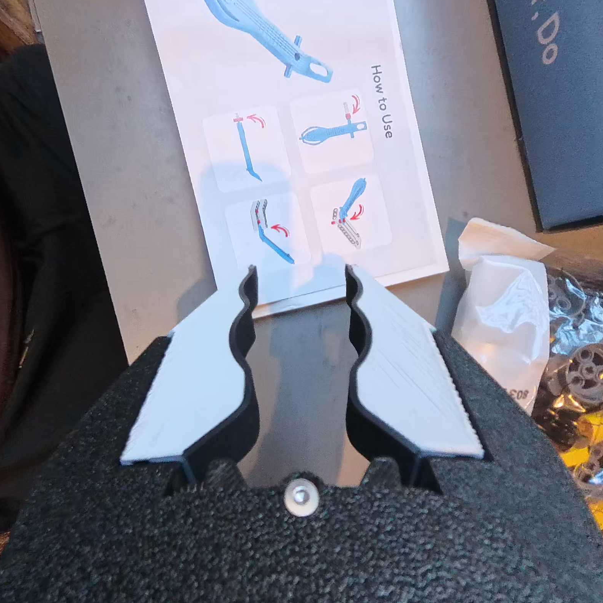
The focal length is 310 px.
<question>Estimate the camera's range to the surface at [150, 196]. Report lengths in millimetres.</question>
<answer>172 mm</answer>
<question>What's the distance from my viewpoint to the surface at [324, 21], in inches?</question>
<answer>6.7 in</answer>
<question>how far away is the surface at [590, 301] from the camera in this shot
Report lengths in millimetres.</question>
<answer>156 mm</answer>
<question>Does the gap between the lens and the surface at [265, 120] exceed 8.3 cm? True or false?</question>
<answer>true</answer>
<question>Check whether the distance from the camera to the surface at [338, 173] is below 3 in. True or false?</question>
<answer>false</answer>
